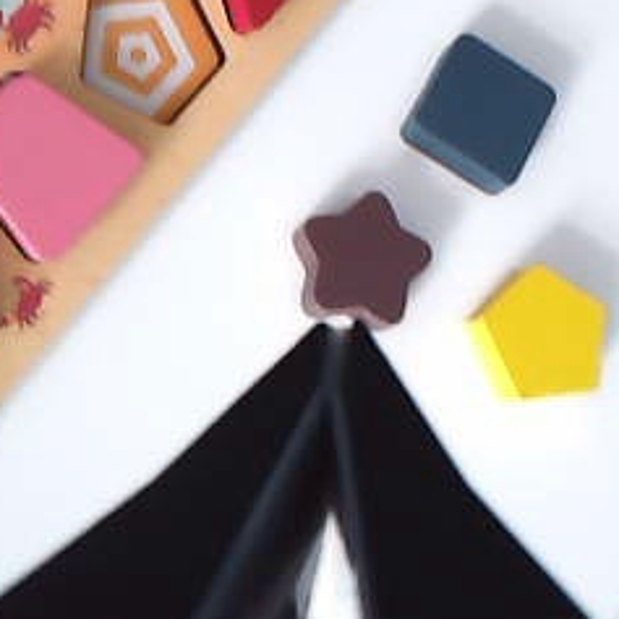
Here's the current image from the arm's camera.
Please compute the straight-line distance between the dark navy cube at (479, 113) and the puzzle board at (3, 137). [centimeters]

approximately 12 centimeters

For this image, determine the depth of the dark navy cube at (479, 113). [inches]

approximately 12 inches

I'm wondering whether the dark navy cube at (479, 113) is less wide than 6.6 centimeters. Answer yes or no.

yes

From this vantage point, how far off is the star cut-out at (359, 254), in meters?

approximately 0.29 meters

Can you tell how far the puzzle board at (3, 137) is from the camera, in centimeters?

approximately 25 centimeters

